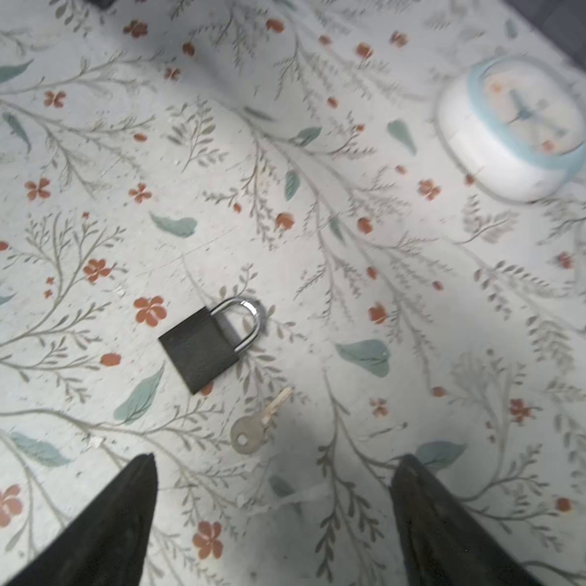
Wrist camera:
Question: Direction check: does moving the key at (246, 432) to the clock mean going left or right in the image?
Answer: right

Question: Assuming the camera doesn't move, which way should the padlock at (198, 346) be pushed sideways so it sits in the horizontal centre of the image?
Answer: right

Question: Is the padlock wider than 1.3 cm in width? Answer yes or no.
Answer: yes

Question: Tell me whether the padlock needs to go down or up in the image to reach the clock.
Answer: up

Question: Which direction on screen, down or up, brings the clock to the key?
Answer: down

